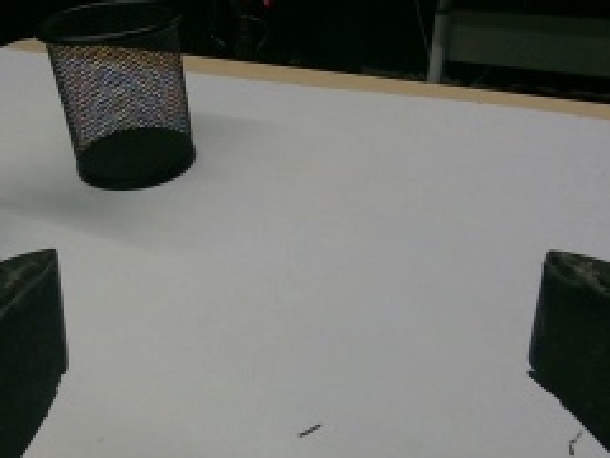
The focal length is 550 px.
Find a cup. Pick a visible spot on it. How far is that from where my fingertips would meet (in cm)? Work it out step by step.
Where the fingertips would meet: at (291, 272), depth ≈ 11.2 cm
Cup: at (108, 39), depth ≈ 30.0 cm
Ahead = object depth - fingertip depth = 30.0 - 11.2 = 18.8 cm
Right of the fingertips ≈ -8.5 cm
Down from the fingertips ≈ -11.6 cm
Straight-line distance = √(ahead² + right² + down²) = √(18.8² + (-8.5)² + (-11.6)²) = 23.7 cm
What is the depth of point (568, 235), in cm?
29.2
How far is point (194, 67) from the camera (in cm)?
61.0
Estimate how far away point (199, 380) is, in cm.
22.9
